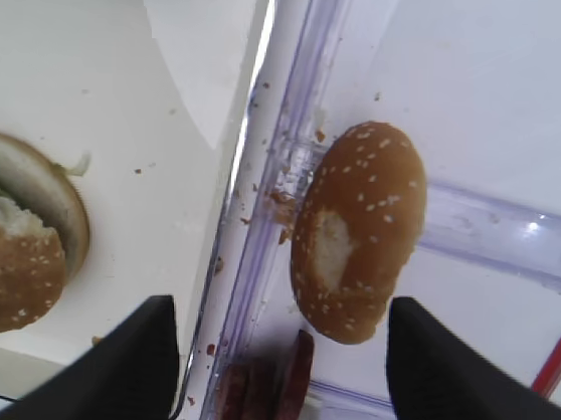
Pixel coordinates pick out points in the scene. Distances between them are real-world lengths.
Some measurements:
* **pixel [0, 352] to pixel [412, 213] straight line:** 0.26 meters.
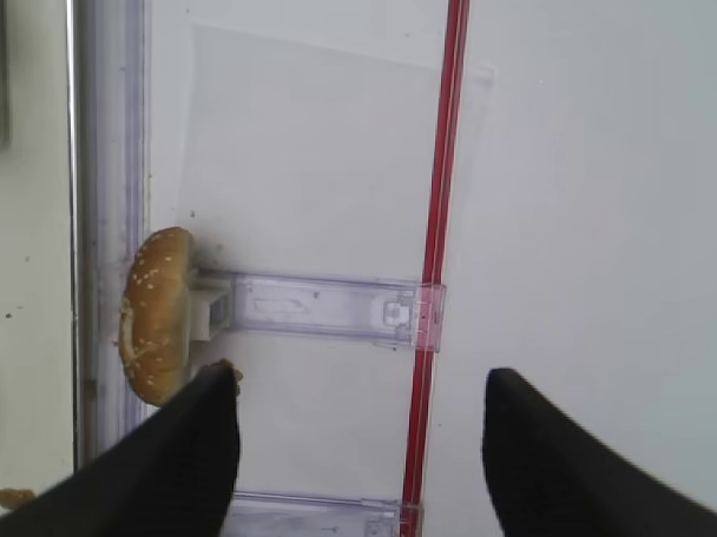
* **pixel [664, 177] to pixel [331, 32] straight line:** 0.19 meters.
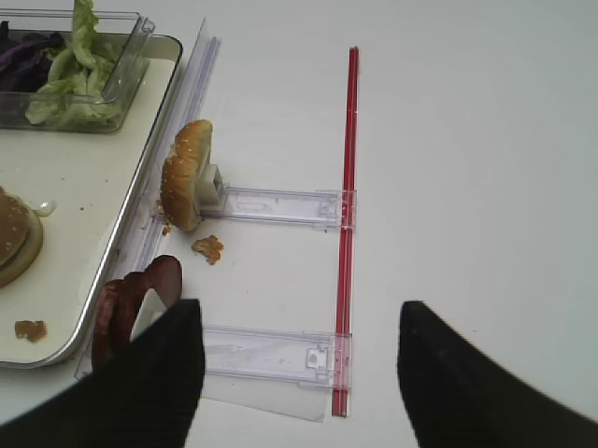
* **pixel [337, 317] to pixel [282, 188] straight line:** 0.13 meters.
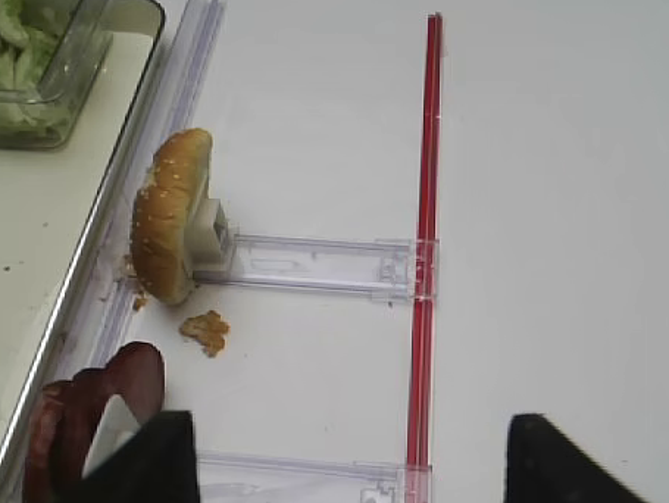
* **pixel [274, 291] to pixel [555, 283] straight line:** 0.15 meters.
